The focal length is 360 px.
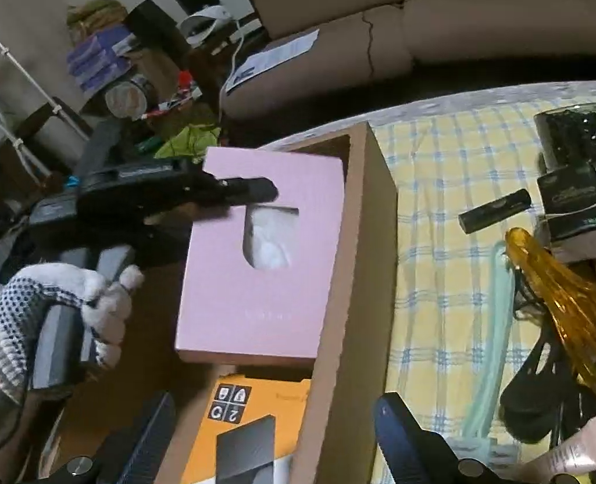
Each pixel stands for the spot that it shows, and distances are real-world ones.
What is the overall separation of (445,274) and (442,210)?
0.076m

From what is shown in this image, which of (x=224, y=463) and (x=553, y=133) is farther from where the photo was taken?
(x=553, y=133)

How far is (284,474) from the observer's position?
0.172 m

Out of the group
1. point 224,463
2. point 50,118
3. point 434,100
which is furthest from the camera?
point 50,118

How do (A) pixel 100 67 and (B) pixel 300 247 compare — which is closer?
(B) pixel 300 247

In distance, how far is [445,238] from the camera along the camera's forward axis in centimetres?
29.5

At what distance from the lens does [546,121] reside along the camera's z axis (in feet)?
0.784

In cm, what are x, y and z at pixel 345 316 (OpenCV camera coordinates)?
(2.4, 3.6, 17.4)

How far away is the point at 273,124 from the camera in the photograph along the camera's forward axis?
1.079 m

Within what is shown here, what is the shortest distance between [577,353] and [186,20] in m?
1.367

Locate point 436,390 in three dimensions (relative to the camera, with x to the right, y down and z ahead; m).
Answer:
(0.093, 0.094, 0.208)

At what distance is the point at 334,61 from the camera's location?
889mm

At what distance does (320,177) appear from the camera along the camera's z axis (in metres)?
0.289

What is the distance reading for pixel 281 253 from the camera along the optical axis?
0.835ft

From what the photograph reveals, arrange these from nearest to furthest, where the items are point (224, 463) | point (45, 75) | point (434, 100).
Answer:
point (224, 463), point (434, 100), point (45, 75)

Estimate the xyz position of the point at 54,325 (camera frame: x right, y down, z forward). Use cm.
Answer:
(-15.7, 4.8, 18.8)

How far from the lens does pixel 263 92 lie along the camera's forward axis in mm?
995

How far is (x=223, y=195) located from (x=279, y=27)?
4.607 feet

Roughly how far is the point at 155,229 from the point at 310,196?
0.130 metres

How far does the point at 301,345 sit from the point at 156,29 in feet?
5.754

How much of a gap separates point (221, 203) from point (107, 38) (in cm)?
174.3

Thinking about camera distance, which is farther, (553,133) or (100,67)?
(100,67)

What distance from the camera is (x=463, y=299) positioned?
0.815 feet
